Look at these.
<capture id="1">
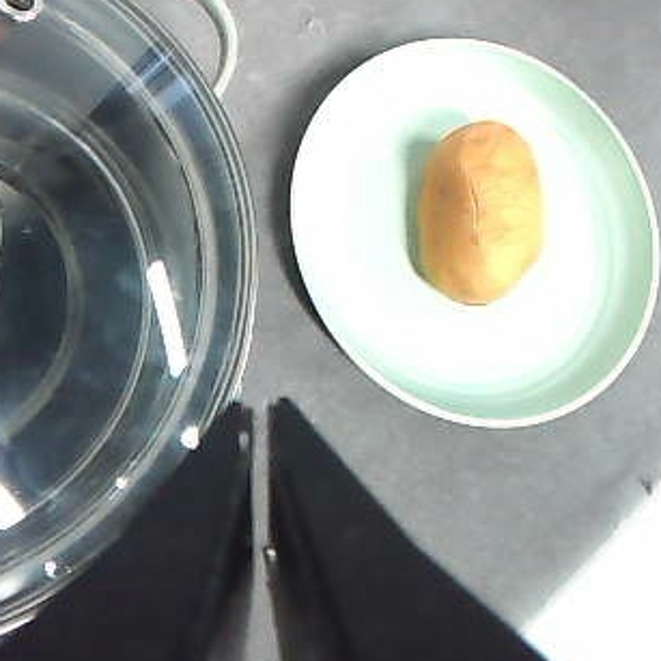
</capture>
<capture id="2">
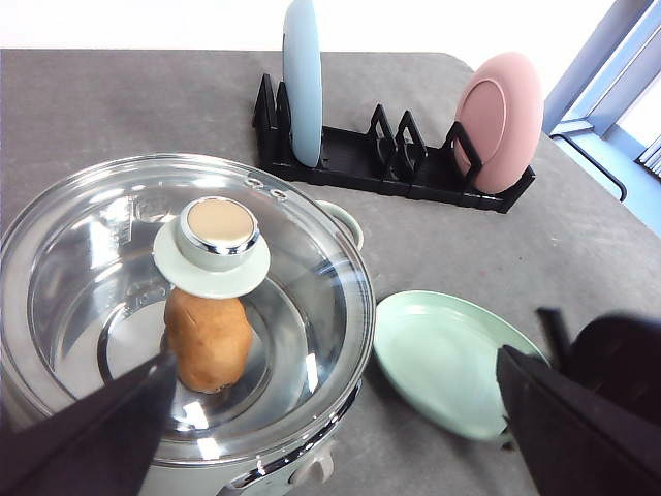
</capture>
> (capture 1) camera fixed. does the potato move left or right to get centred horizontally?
left
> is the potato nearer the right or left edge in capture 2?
left
